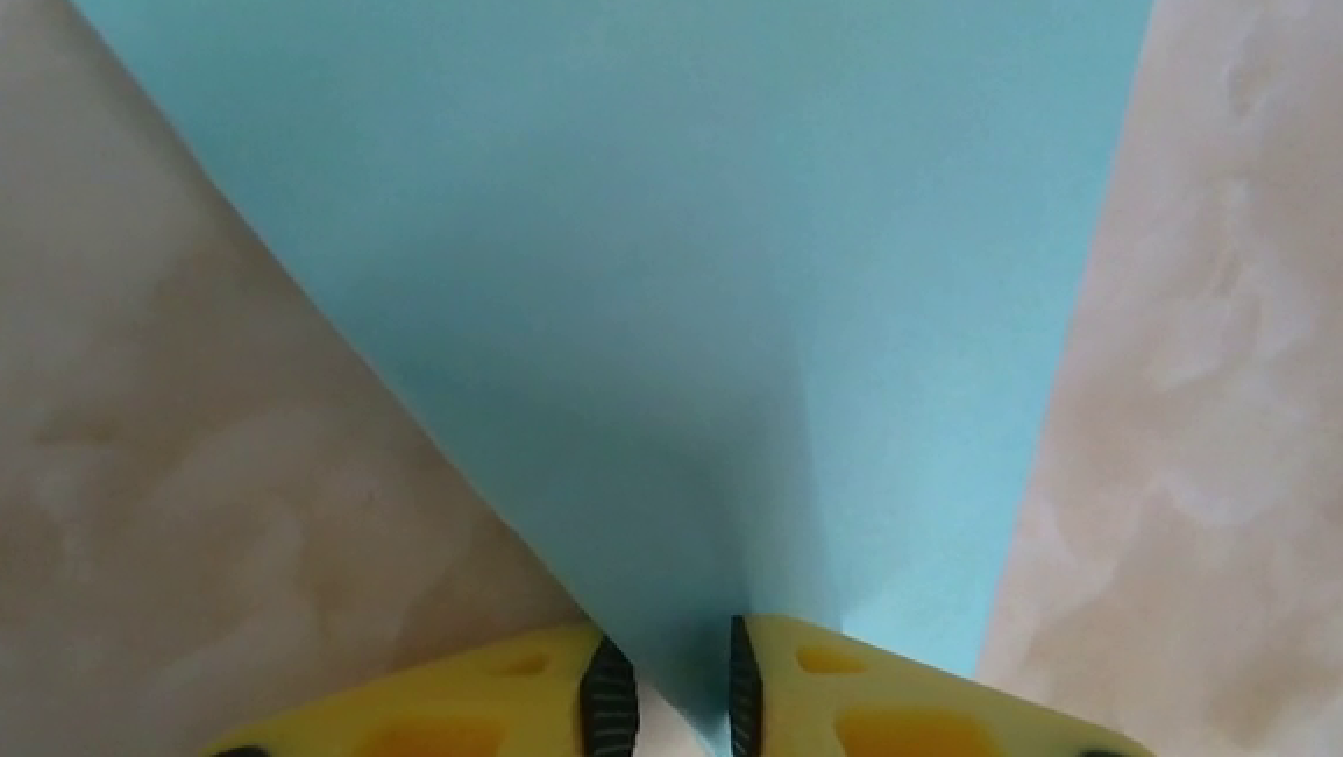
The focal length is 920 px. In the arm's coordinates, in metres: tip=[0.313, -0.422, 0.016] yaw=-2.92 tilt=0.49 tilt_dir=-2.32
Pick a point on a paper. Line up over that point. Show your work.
Paper: pixel (669, 98)
Where the gripper would land: (669, 656)
Error right in the image ≈ -0.001 m
Error up in the image ≈ 0.056 m
Image right, in the arm's axes = (cos(yaw), sin(yaw)) = (cos(-2.92), sin(-2.92)) = (-0.976, -0.220)
Image up, in the arm's axes = (-sin(yaw), cos(yaw)) = (0.220, -0.976)
Move = error right × image right + error up × image up = -0.001 × (-0.976, -0.220) + 0.056 × (0.220, -0.976) = (0.013, -0.054) m
Target = tip + move = (0.313, -0.422) + (0.013, -0.054) = (0.326, -0.476) m
Length of the move = √(0.013² + (-0.054)²) = 0.056 m
Lined up before moving (within 0.02 m)? 0.056 ≥ 0.02, so no
